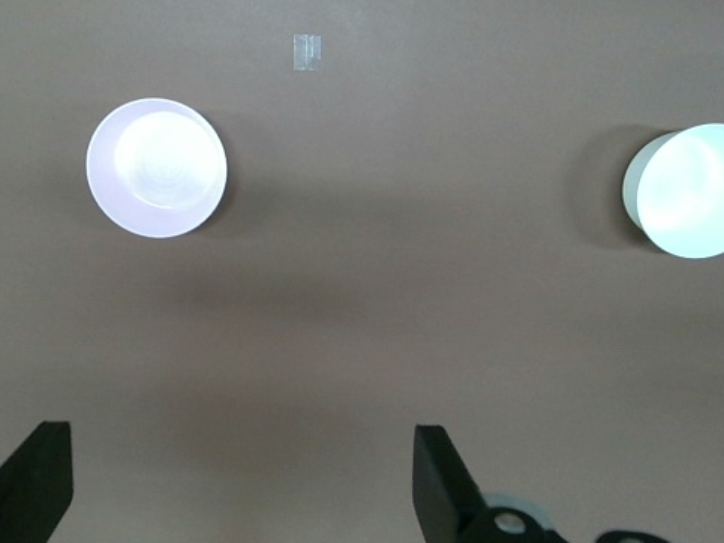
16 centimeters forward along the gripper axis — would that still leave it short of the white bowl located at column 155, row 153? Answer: Yes.
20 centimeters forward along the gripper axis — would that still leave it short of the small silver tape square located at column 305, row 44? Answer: Yes.
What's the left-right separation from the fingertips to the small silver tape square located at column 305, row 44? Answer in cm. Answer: Estimate: 3.0 centimeters to the right.
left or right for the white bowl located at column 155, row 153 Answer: Going by the photo, left.
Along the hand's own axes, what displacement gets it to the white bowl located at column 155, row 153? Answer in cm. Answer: You'd move 10.7 centimeters to the left, 8.7 centimeters up and 37.9 centimeters forward.
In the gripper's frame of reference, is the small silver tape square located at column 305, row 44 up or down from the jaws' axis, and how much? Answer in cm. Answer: The gripper should go 18.2 centimeters up.
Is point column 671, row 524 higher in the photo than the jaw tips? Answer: No.
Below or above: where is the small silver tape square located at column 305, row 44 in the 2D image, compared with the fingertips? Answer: In the 2D image, the small silver tape square located at column 305, row 44 is above the fingertips.
